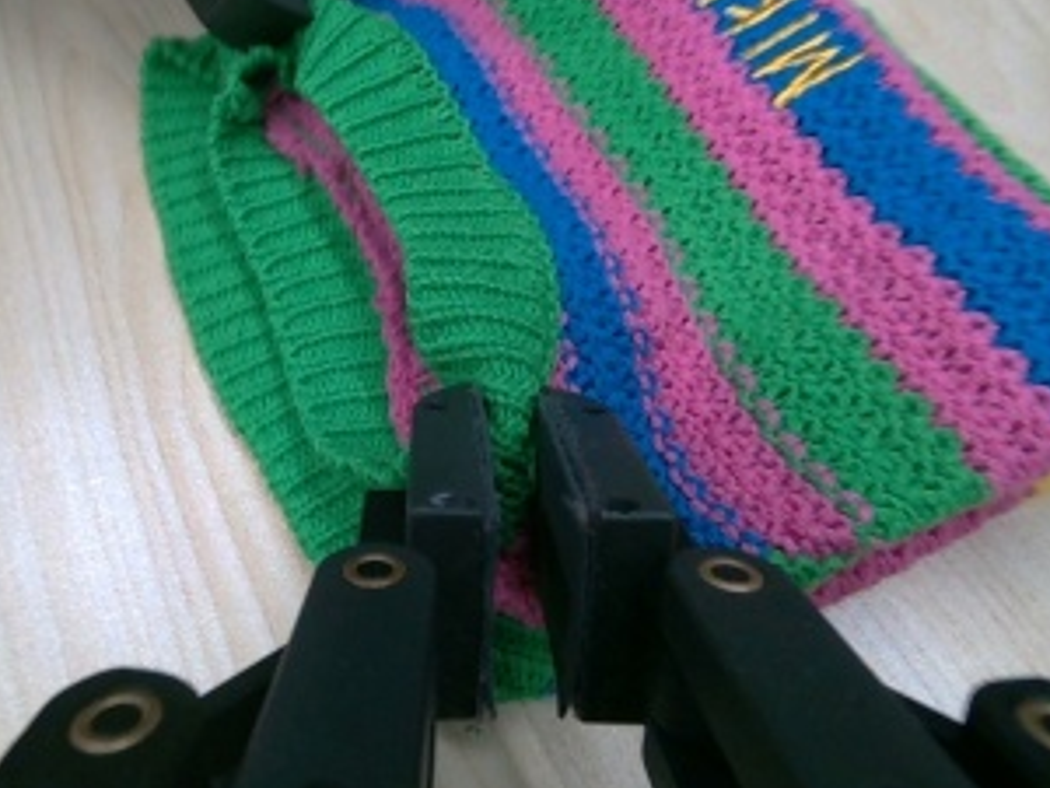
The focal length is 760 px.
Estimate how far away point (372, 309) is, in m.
0.118
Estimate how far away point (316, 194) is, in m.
0.134
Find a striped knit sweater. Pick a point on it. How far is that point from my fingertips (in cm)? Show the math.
Where the fingertips would meet: at (489, 436), depth ≈ 11.2 cm
Striped knit sweater: at (614, 187), depth ≈ 11.4 cm
Ahead = object depth - fingertip depth = 11.4 - 11.2 = 0.2 cm
Right of the fingertips ≈ 1.9 cm
Down from the fingertips ≈ -3.7 cm
Total distance = sqrt(ahead^2 + right^2 + down^2) = sqrt(0.2^2 + 1.9^2 + (-3.7)^2) = 4.2 cm
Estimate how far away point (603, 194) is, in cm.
11.4
